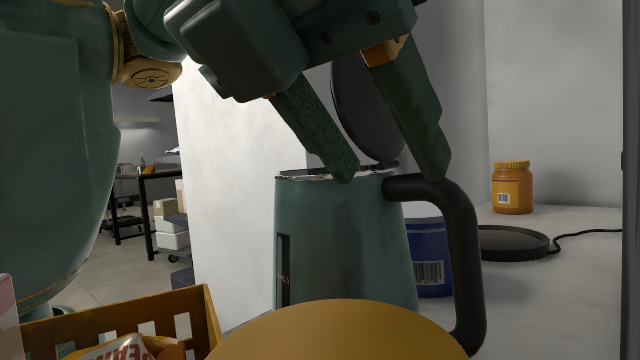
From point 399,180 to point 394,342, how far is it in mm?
182

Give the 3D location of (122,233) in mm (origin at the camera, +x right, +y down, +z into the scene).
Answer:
(-2420, 656, 4109)

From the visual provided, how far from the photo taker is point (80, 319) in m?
0.266

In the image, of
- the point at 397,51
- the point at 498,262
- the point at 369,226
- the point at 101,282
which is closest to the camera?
the point at 397,51

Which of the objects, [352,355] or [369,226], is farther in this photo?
[369,226]

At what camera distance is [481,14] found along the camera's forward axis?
1083 mm

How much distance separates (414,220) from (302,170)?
0.569ft

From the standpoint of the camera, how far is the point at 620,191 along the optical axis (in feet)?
2.875

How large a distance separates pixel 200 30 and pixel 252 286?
1249 millimetres

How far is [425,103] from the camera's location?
150mm

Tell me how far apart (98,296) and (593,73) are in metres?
2.709

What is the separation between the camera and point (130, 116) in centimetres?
669.4

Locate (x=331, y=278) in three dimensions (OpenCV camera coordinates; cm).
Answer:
(0.9, 8.1, 27.7)

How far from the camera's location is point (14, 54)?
1.284ft

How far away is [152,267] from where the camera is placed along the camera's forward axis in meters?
2.675

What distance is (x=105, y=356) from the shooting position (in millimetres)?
200

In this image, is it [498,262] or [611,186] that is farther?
[611,186]

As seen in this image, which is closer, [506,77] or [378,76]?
[378,76]

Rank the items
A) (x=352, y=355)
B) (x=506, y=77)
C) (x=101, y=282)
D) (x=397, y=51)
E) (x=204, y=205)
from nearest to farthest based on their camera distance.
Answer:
(x=352, y=355), (x=397, y=51), (x=506, y=77), (x=204, y=205), (x=101, y=282)

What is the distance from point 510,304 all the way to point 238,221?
3.311 feet

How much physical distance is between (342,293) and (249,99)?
0.637 feet

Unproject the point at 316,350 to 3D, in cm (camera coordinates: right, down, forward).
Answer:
(-0.1, 5.6, 11.1)

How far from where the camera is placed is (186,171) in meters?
1.533
